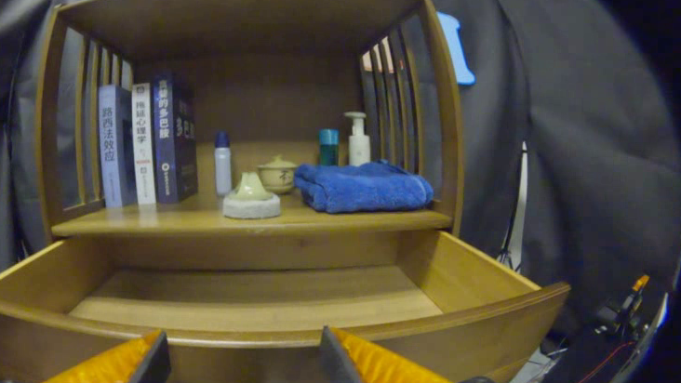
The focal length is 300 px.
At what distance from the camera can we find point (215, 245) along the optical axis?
1.398 ft

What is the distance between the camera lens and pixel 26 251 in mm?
425

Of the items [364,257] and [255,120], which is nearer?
[364,257]

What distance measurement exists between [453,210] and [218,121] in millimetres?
518

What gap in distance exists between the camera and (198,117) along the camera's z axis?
1.991 feet

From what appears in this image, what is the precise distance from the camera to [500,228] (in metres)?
0.964

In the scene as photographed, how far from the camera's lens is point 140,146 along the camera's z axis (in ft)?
1.436

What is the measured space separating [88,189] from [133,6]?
1.192 ft

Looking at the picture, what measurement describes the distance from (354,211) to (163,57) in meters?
0.567

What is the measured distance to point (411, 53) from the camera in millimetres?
461

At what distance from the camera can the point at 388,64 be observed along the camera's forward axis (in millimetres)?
557

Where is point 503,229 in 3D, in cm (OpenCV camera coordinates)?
(60.1, 12.8, 97.3)

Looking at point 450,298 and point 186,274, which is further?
point 186,274

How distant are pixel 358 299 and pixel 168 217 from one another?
281 millimetres

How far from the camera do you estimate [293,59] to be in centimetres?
65.3

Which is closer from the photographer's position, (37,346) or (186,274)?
(37,346)

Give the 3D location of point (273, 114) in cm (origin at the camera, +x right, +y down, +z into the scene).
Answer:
(-14.2, -20.0, 65.4)

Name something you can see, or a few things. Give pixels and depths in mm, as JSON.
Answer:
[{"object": "cabinet", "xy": [250, 14], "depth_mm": 427}]
